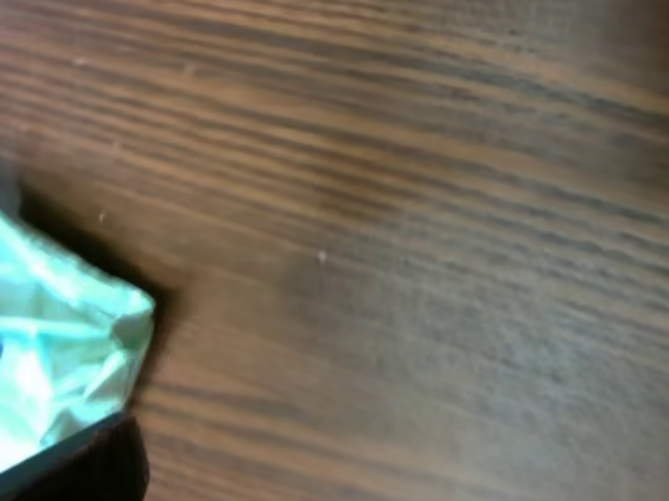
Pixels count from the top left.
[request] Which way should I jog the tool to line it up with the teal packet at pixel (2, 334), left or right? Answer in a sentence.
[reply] In this image, the teal packet at pixel (2, 334) sits on the gripper's left.
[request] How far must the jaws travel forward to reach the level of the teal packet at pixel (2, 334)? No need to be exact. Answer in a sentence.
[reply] Depth-wise, along the approach, the teal packet at pixel (2, 334) lies in front of the fingers by 0.04 m.
